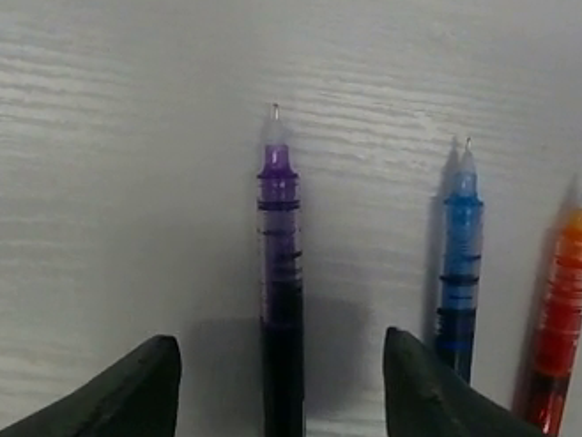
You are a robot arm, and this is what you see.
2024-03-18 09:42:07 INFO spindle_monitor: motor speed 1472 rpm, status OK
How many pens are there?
There are three pens in view.
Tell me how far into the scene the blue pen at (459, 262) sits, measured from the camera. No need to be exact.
15 centimeters
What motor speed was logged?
The logged motor speed was 1472 rpm.
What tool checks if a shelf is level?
A spirit level
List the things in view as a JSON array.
["purple pen", "blue pen", "red-orange pen", "white wood-grain surface", "two dark gripper fingers"]
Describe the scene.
Slim pens in different colours lie on a pale surface with a wood-grain texture, their fine tips pointing up the picture. Two dark gripper fingers reach in from the bottom edge, on either side of one of the pens. The lighting is rather dim.
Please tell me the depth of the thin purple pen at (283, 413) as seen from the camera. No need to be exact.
15 centimeters
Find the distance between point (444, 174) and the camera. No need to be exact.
16 centimeters
